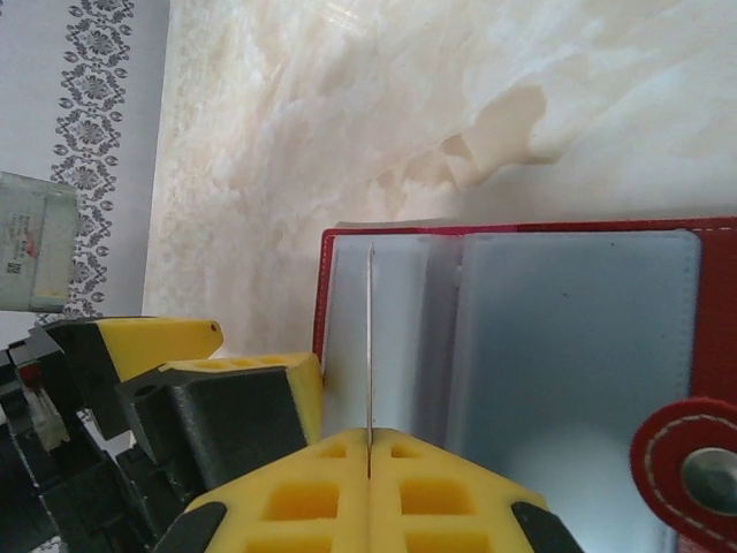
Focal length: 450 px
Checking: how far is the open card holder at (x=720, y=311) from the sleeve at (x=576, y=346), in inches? 1.1 in.
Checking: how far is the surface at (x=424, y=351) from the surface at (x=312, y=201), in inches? 4.6 in.
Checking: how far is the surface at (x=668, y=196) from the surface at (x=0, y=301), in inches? 7.2 in.
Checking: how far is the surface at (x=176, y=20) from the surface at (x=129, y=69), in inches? 4.7 in.
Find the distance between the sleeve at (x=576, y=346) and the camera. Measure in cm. 9.9 cm.
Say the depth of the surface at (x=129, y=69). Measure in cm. 59.8 cm.
